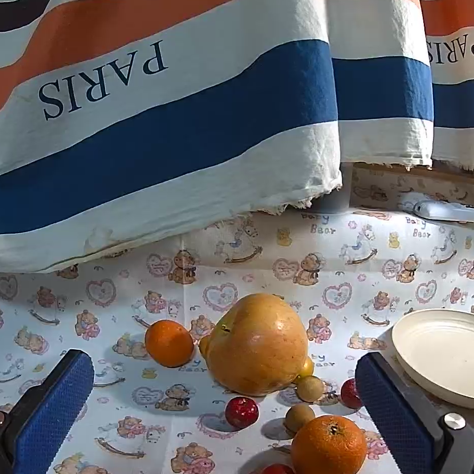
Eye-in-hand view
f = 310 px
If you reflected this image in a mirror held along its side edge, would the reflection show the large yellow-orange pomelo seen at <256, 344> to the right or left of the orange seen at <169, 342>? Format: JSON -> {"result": "left"}
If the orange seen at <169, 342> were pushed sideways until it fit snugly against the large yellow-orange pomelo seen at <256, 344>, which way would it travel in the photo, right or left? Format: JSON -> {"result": "right"}
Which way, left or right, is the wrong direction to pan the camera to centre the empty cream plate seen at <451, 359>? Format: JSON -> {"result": "left"}
